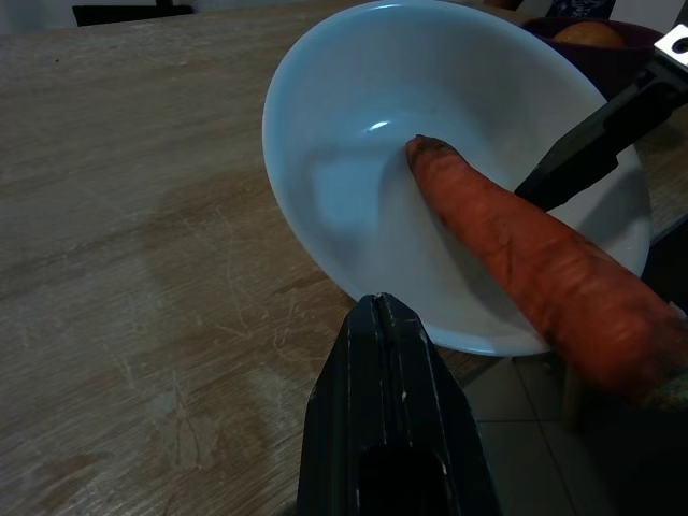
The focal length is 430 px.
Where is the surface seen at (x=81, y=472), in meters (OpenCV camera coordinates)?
(-0.082, 0.067, 0.134)

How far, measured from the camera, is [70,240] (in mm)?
218

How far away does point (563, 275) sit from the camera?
13.1cm

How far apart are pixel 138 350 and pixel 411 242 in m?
0.12

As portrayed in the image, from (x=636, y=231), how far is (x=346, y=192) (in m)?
0.12

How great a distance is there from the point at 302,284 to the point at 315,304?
0.01 m

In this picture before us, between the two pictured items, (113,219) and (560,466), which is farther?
(560,466)

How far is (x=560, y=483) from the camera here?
2.725 feet

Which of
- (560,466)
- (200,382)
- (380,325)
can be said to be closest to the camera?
(380,325)

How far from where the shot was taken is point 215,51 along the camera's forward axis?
48.0cm

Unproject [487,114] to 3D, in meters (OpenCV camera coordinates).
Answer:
(0.073, -0.073, 0.211)

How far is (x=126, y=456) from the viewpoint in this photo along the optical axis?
138 millimetres

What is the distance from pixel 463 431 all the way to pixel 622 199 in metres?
0.15

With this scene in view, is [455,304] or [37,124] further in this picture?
[37,124]

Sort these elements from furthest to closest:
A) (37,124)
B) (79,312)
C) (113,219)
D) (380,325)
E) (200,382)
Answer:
(37,124) → (113,219) → (79,312) → (200,382) → (380,325)

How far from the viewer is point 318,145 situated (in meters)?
0.18

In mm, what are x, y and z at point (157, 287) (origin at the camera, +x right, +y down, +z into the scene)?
(-84, 12, 195)

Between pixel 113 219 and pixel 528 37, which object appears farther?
pixel 113 219

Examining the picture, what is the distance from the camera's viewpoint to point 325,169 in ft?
0.60

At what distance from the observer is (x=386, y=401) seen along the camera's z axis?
0.07 metres

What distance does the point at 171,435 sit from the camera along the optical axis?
0.474ft

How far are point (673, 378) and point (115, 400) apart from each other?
172 mm

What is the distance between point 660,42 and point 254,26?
21.03 inches
